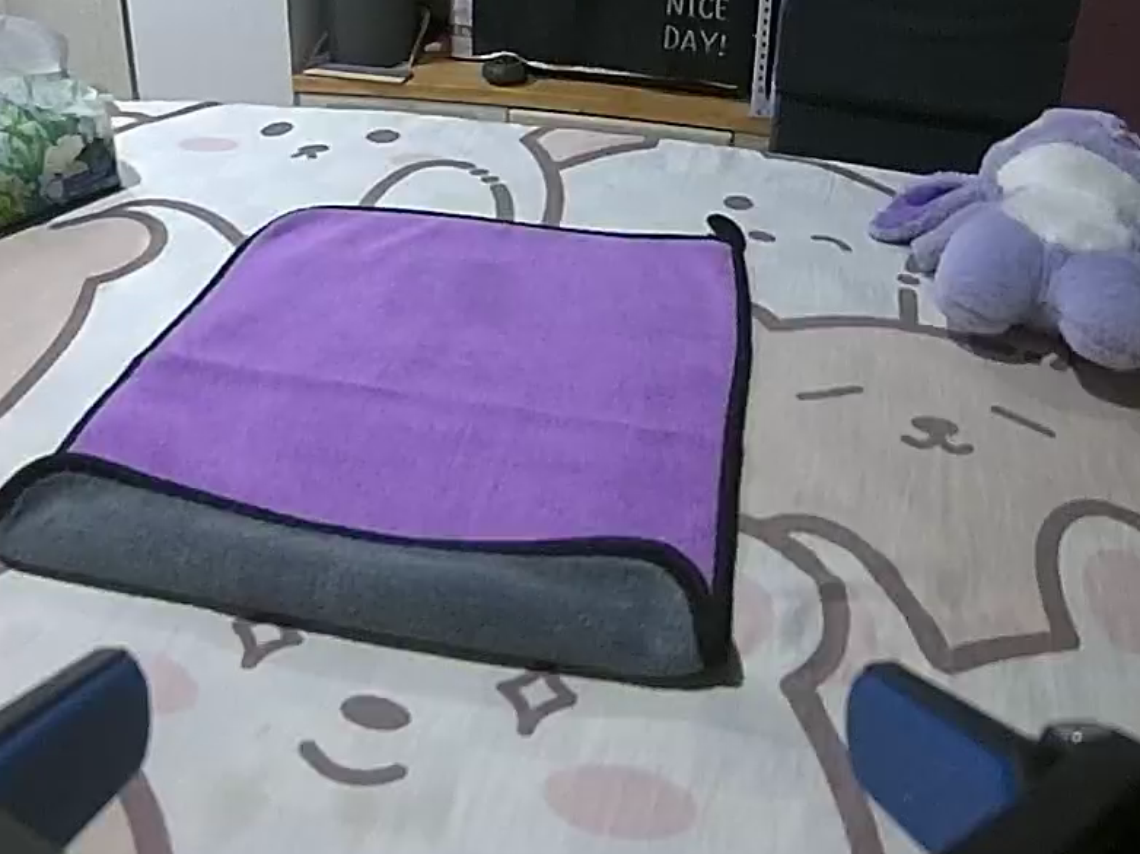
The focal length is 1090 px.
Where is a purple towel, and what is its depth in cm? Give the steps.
Position in the image: (457, 388)
Endpoints: (75, 424), (742, 454)
Apparent size = √((742 − 75)² + (454 − 424)²) = 668 px
Actual size ≈ 30.5 cm
Distance from the camera = focal length × actual size / apparent size = 1090 × 30.5 / 668 = 49.8 cm
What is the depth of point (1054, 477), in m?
0.462
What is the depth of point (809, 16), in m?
1.217
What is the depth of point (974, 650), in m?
0.379
